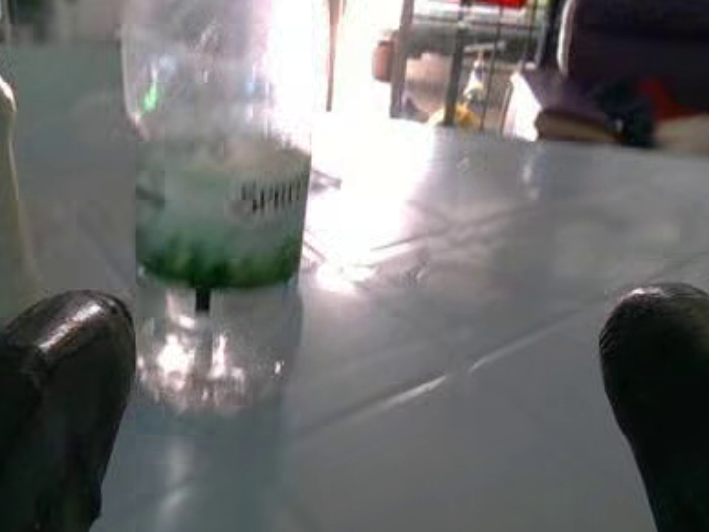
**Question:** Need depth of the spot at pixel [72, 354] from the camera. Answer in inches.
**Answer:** It's about 3.1 in away.

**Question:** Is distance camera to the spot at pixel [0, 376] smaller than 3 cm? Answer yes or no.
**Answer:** No

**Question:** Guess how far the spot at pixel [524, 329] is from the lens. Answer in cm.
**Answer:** 34.1 cm from the camera.

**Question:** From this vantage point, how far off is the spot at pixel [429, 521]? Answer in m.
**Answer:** Estimated at 0.218 m.

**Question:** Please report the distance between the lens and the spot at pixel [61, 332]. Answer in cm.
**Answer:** About 8.0 cm.

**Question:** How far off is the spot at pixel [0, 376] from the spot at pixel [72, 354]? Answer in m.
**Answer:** 0.010 m

